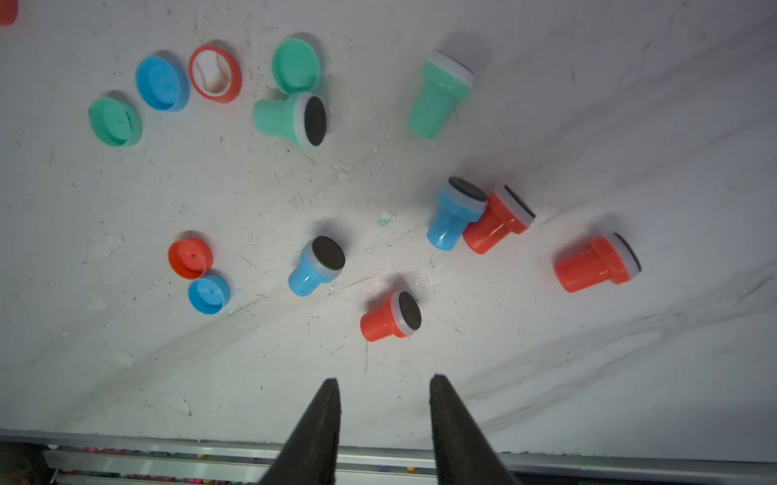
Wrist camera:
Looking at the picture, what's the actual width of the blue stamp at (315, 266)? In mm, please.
23 millimetres
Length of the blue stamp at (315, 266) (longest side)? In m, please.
0.039 metres
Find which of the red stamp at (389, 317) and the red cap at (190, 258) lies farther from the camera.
the red cap
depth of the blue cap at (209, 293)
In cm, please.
19.5 centimetres
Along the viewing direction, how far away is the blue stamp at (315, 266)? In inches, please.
6.2 inches
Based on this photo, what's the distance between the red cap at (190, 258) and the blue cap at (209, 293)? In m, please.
0.026 metres
